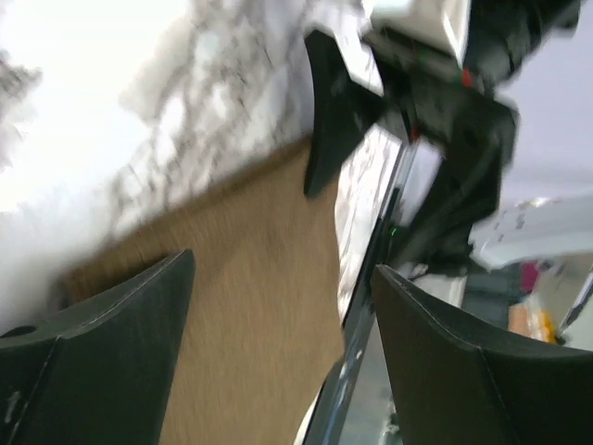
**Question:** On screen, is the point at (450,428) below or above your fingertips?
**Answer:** Below

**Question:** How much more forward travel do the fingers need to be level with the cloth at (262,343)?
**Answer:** 1.8 centimeters

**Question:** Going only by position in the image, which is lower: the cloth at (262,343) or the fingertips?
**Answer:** The cloth at (262,343)

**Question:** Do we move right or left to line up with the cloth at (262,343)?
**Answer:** Left

